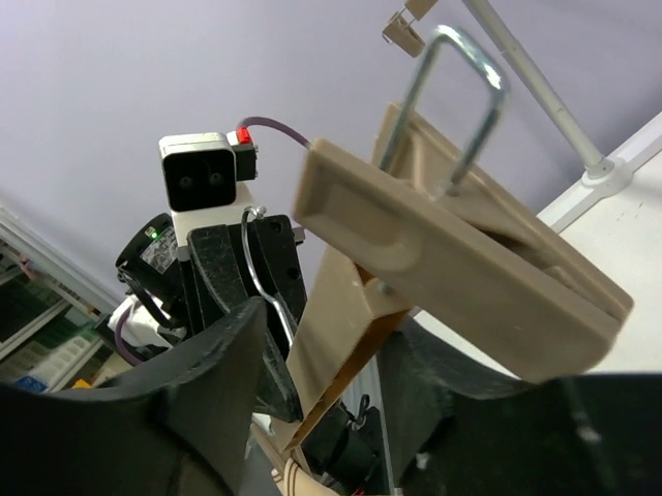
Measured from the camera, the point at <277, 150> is 687 mm away.
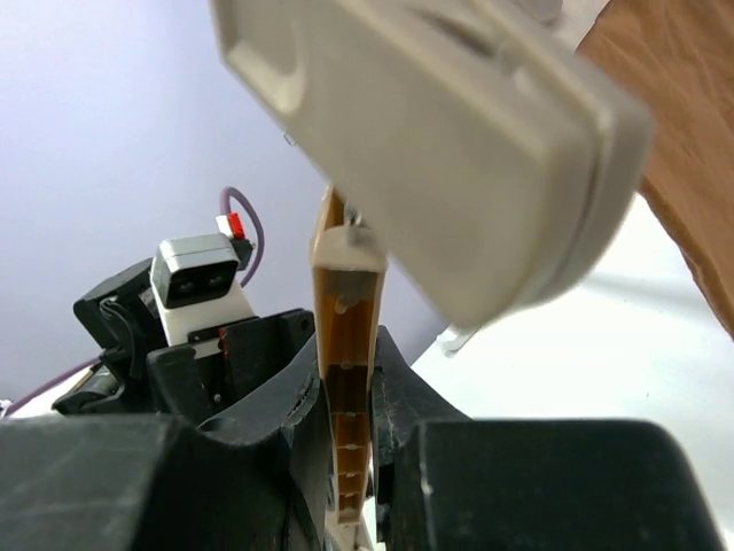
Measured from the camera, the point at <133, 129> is 658 mm away.
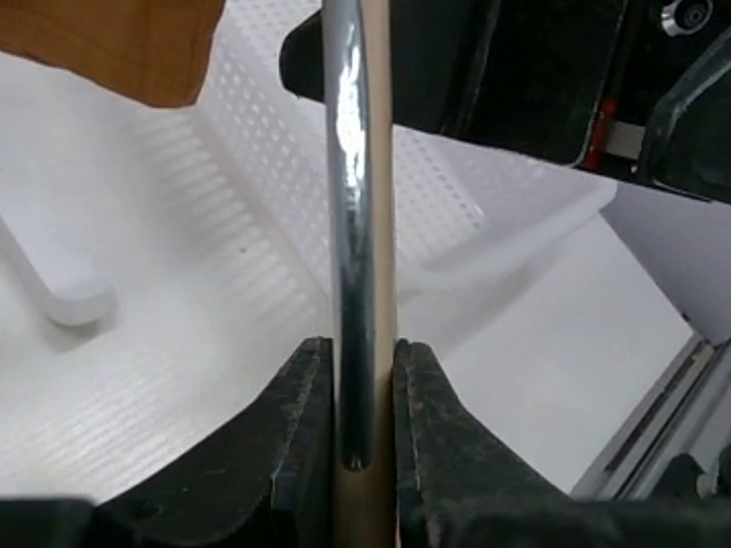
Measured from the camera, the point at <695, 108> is 134 mm away.
